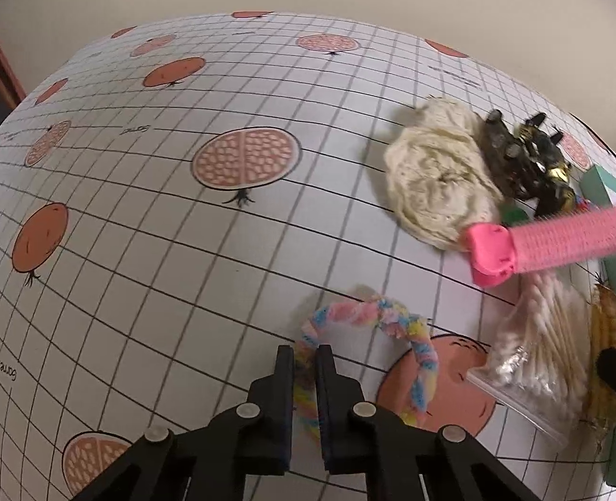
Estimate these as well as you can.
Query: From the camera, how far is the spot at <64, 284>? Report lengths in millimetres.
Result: ~137 mm
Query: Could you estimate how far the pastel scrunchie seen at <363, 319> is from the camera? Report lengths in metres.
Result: ~0.129 m
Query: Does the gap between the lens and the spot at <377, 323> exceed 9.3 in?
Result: no
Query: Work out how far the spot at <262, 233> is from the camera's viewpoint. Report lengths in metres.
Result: ~0.155 m
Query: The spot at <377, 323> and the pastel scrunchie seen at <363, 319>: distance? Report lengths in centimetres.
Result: ~0.7 cm
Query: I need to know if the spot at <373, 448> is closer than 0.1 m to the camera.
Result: yes
